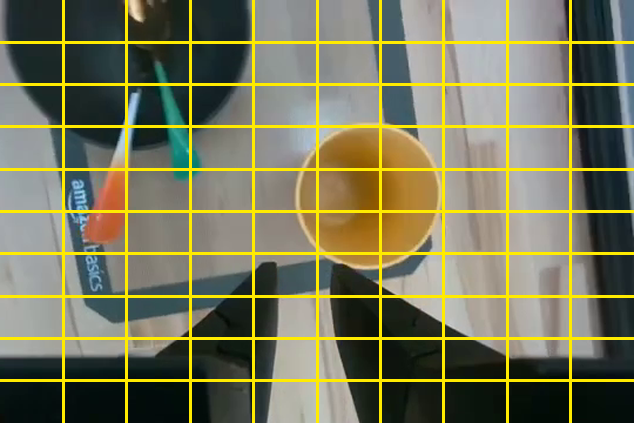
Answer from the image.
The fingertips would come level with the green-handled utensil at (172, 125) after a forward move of 13.8 cm.
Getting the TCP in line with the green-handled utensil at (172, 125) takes 7.0 cm left and 2.5 cm up.
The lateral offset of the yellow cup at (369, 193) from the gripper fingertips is 6.6 cm right.
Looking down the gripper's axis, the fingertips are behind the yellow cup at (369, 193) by 18.9 cm.
